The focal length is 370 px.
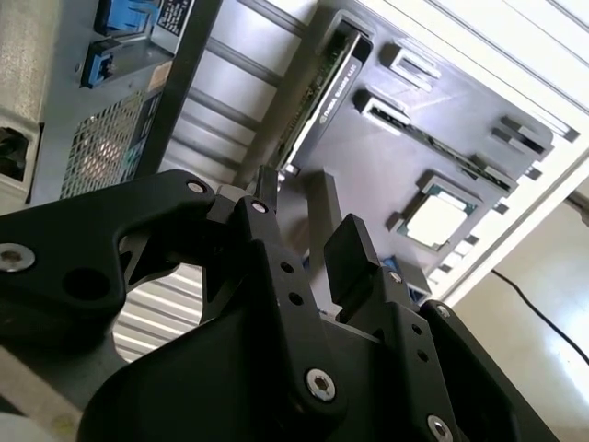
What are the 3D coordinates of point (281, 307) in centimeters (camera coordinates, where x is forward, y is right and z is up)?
(7.4, -0.2, -1.8)

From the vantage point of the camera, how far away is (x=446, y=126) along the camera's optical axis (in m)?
0.288

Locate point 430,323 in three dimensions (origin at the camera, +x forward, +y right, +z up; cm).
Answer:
(11.1, 4.2, -3.2)

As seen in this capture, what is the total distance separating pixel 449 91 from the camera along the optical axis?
0.275 meters

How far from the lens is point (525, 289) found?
1512mm

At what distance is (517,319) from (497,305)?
148mm

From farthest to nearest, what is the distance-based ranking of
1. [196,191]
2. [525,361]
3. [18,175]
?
[525,361] > [18,175] > [196,191]

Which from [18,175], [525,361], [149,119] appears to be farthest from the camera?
[525,361]

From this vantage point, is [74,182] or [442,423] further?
[74,182]

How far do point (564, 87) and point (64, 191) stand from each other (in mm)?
349

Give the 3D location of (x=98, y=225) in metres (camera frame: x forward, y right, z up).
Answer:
(0.076, -0.041, -0.001)

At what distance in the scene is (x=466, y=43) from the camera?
0.264 metres

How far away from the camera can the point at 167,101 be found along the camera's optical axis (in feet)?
0.868

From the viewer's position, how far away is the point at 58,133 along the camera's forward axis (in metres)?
0.136

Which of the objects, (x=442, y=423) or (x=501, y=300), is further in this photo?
(x=501, y=300)

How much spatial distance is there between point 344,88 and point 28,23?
14.7 cm

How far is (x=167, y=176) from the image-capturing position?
4.15 inches

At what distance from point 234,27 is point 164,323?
0.316 m

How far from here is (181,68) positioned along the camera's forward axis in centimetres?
25.4

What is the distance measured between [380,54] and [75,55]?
20.4 centimetres

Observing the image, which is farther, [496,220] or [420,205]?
[496,220]

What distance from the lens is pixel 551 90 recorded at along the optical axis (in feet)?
0.924

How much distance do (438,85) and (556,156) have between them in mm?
130
